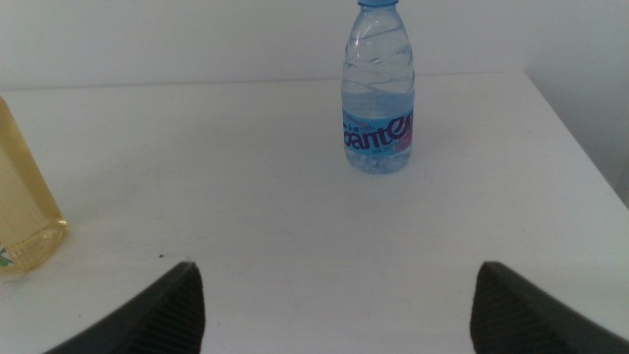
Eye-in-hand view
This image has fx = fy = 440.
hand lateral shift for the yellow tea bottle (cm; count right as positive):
-22.4
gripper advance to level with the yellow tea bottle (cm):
20.9
